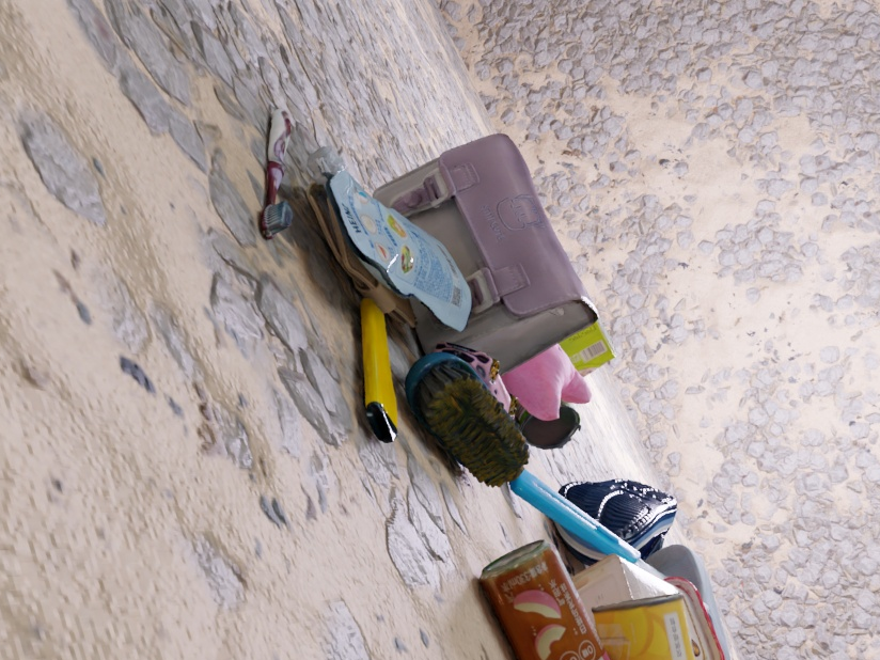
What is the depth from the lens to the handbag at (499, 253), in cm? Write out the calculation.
Edge pixels: (428, 162), (524, 363)
Physical size across the line of sight ~ 19.7 cm
Apparent size = sqrt((524 - 428)**2 + (363 - 162)**2) = 223 px
Focal length ~ 980 px
Depth = focal length * physical size / apparent size = 980 * 19.7 / 223 = 86.6 cm
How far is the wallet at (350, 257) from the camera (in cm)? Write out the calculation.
Edge pixels: (310, 185), (412, 325)
Physical size across the line of sight ~ 13.1 cm
Apparent size = sqrt((412 - 310)**2 + (325 - 185)**2) = 173 px
Depth = focal length * physical size / apparent size = 980 * 13.1 / 173 = 74.2 cm
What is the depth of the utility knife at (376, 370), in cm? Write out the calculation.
Edge pixels: (370, 298), (384, 442)
Physical size across the line of sight ~ 9.7 cm
Apparent size = sqrt((384 - 370)**2 + (442 - 298)**2) = 145 px
Depth = focal length * physical size / apparent size = 980 * 9.7 / 145 = 65.6 cm
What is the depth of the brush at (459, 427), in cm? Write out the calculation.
Edge pixels: (419, 359), (513, 481)
Physical size across the line of sight ~ 11.6 cm
Apparent size = sqrt((513 - 419)**2 + (481 - 359)**2) = 154 px
Depth = focal length * physical size / apparent size = 980 * 11.6 / 154 = 73.8 cm
